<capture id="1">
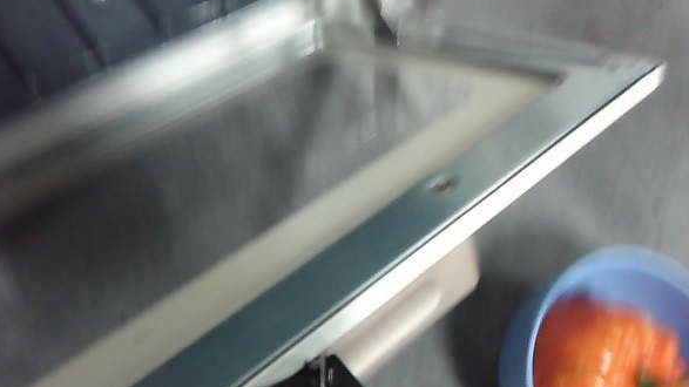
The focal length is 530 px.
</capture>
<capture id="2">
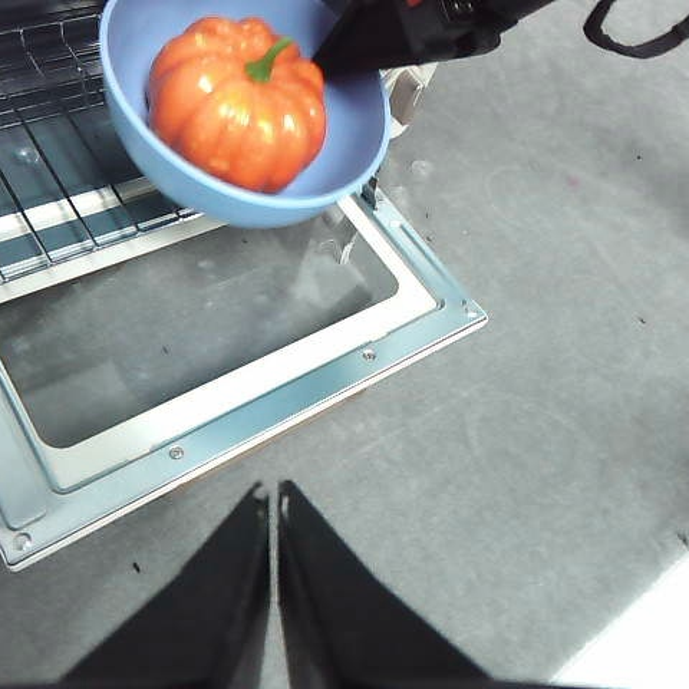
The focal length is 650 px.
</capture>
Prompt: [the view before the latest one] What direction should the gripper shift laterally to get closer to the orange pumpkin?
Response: right

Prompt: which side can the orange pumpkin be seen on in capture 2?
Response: left

